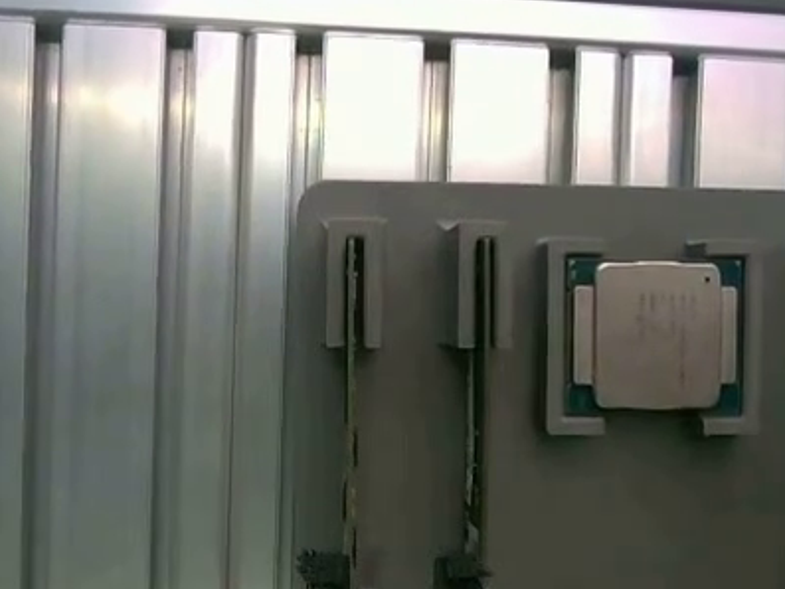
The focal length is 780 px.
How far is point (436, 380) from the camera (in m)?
0.236
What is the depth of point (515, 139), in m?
0.244
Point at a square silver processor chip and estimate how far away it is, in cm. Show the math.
Pixel: (659, 309)
Opposite edges: (658, 261), (658, 410)
Size in the image = 410 − 261 = 149 px
Real size ≈ 4.3 cm
Depth = focal length × real size / size in the image = 780 × 4.3 / 149 = 22.5 cm
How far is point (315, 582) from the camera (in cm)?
13.7
